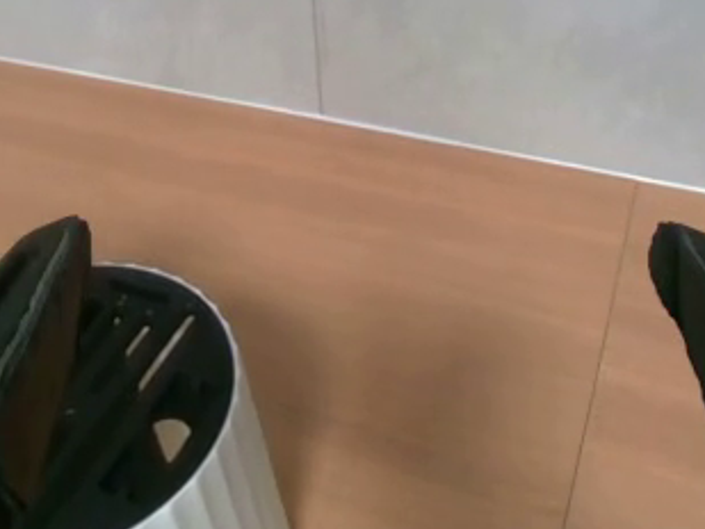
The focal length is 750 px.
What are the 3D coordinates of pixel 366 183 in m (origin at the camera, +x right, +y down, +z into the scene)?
(0.012, -0.079, 0.729)

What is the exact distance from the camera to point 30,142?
0.810m

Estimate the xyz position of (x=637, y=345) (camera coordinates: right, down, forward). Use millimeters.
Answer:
(217, 62, 578)

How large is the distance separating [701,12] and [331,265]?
354 mm

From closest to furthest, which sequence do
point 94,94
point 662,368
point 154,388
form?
point 154,388 < point 662,368 < point 94,94

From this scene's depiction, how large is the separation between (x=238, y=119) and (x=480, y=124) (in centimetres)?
26.2

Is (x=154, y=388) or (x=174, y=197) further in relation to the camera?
(x=174, y=197)

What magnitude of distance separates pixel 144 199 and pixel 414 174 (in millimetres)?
267

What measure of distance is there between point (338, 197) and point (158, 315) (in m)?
0.404

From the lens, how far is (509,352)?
22.64 inches

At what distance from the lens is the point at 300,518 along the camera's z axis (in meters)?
0.475

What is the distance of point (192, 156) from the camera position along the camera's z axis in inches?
30.67

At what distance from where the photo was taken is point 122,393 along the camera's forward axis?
0.972 ft

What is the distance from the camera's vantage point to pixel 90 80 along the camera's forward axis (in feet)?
2.858

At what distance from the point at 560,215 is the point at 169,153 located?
0.400 metres

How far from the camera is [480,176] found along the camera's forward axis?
2.358 feet

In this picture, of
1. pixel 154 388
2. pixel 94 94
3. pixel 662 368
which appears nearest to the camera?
pixel 154 388

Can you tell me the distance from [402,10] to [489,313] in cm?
28.3

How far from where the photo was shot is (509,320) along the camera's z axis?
598mm

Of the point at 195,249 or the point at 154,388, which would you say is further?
the point at 195,249

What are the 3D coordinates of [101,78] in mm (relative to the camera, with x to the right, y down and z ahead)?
(-299, -222, 870)

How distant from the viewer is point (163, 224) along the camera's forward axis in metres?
0.700
